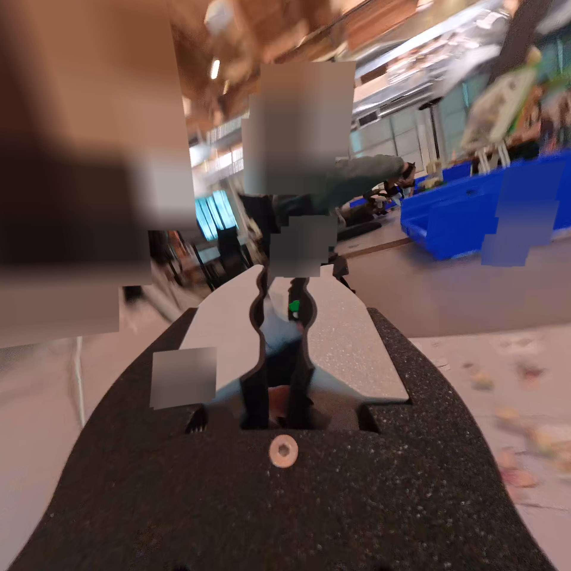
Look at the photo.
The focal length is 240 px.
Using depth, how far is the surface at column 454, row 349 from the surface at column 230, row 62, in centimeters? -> 520.6cm
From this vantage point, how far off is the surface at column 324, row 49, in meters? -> 3.973m
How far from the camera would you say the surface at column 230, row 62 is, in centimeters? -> 382.3cm
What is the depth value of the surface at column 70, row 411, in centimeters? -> 17.1cm
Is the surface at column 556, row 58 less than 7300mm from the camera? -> yes
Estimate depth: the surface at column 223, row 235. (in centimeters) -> 284.8cm
